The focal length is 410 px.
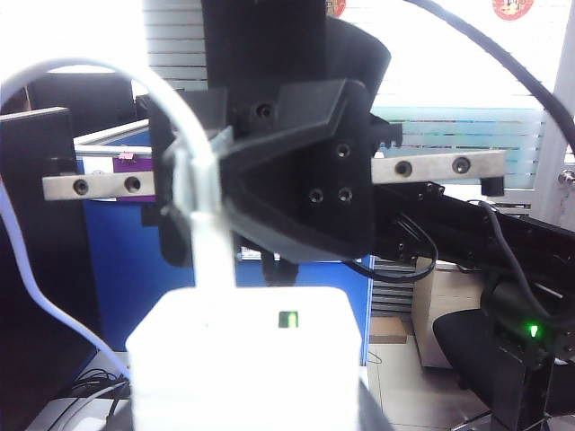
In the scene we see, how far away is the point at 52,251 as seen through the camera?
1.752 ft

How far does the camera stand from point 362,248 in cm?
14.6

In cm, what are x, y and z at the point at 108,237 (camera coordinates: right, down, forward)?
(-38.5, 4.3, 84.4)

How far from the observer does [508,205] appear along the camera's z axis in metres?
2.025

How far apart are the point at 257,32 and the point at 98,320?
2.003ft

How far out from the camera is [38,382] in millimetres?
506

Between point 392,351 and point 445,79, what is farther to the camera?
point 392,351

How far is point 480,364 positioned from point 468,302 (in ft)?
1.643

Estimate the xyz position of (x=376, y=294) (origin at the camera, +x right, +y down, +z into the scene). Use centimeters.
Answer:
(48.9, 46.9, 244.2)

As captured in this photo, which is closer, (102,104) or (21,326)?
(21,326)

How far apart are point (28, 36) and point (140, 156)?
5.208 feet

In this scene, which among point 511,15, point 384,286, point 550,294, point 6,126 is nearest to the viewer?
point 550,294

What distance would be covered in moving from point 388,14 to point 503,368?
68.43 inches

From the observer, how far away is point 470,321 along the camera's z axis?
1575 millimetres

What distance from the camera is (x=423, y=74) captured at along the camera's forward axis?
6.110 ft

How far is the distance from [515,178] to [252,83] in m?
2.115

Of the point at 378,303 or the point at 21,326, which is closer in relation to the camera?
the point at 21,326

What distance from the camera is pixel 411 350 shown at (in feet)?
7.241

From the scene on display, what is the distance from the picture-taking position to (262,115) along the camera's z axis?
0.158m

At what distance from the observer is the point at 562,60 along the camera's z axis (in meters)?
1.772

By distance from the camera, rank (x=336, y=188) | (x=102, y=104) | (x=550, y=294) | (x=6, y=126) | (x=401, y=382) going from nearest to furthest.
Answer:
1. (x=336, y=188)
2. (x=550, y=294)
3. (x=6, y=126)
4. (x=102, y=104)
5. (x=401, y=382)

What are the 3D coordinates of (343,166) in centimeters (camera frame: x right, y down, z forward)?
(1.7, -1.8, 14.3)

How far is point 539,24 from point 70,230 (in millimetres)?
1974
